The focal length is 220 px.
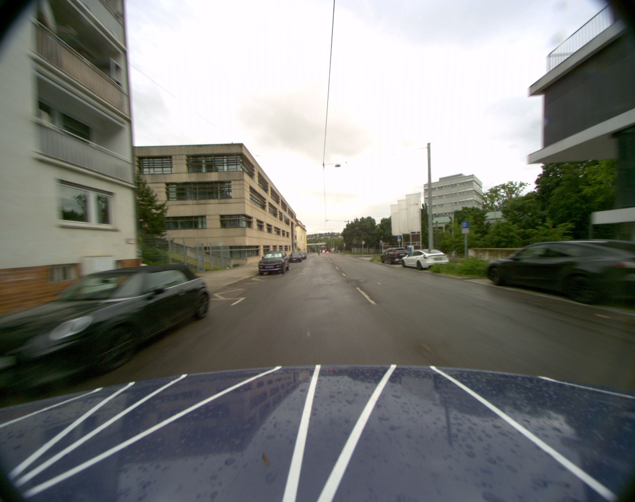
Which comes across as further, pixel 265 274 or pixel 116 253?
pixel 265 274

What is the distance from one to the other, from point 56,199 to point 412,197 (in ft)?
90.7

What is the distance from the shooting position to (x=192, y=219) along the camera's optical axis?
116 ft

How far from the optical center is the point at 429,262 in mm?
14587

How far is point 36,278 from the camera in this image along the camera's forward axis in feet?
20.0

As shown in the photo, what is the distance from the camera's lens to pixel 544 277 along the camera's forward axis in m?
6.55

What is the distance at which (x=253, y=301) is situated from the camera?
811 cm

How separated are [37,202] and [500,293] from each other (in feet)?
47.2

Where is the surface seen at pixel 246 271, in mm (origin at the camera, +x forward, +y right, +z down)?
(19377, -6257, 1597)

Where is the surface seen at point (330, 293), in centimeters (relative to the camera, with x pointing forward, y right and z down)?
(861, 43, 155)

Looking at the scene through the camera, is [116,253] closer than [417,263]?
Yes

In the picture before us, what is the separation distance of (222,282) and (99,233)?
629 centimetres

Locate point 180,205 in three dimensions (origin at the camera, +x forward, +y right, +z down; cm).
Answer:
(2987, -1856, -647)

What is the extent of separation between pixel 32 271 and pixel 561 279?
1438cm

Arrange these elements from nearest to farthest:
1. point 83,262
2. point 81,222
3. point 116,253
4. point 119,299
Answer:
point 119,299
point 83,262
point 116,253
point 81,222

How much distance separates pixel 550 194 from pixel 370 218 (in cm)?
4172

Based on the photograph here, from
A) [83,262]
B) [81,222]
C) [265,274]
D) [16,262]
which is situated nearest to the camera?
[16,262]

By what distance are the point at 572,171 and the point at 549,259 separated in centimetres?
5089

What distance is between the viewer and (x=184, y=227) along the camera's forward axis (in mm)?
30802

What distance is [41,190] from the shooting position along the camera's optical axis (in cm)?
624

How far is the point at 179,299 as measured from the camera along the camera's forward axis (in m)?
4.83

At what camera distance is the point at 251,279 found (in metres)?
15.4

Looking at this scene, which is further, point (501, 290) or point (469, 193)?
point (469, 193)
